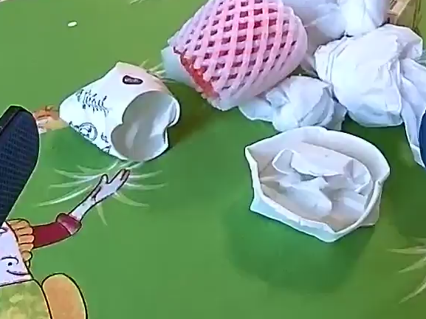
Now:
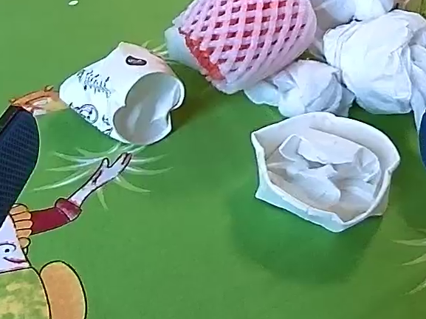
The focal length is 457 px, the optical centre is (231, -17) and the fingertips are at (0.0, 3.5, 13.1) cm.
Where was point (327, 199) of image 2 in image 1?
[319, 210]
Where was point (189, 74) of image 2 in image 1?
[185, 92]
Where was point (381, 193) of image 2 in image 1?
[372, 203]
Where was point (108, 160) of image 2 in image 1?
[107, 176]
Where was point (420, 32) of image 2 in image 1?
[410, 46]
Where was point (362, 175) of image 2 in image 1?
[353, 187]
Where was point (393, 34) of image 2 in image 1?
[383, 49]
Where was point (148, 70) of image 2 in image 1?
[144, 89]
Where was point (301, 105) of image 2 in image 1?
[294, 120]
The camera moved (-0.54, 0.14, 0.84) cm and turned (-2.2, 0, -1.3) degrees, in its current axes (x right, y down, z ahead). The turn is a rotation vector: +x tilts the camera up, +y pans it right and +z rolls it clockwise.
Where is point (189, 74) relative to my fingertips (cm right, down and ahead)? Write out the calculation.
In image 1: (185, 92)
Lens distortion: small
Corrected for the turn = (185, 92) rotated by (2.2, 0, 1.3) degrees = (183, 73)
Shift in x = 183 - 189 = -6 px, too small to triangulate
Depth ≈ 34.3 cm
Right of the camera ≈ -3.2 cm
Down from the camera ≈ 7.0 cm
From the fingertips = (right, down, depth) - fingertips = (-3.2, 7.0, 34.3) - (0.0, 3.5, 13.1) = (-3.2, 3.5, 21.2) cm
Between the fingers? no
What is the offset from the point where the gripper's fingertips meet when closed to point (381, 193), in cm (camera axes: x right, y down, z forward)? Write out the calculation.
In image 1: (372, 203)
Lens distortion: too large to triangulate
Depth ≈ 20.4 cm
Right of the camera ≈ 7.6 cm
Down from the camera ≈ 10.6 cm
From the fingertips = (right, down, depth) - fingertips = (7.6, 10.6, 20.4) - (0.0, 3.5, 13.1) = (7.6, 7.1, 7.3) cm
Between the fingers? no
